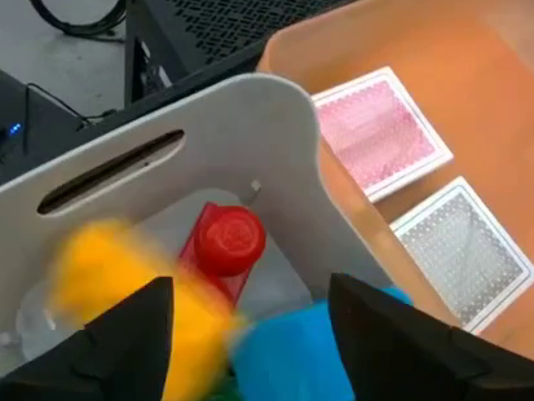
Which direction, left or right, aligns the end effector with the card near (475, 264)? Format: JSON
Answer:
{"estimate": "right"}
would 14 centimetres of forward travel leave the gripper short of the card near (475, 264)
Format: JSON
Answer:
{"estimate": false}
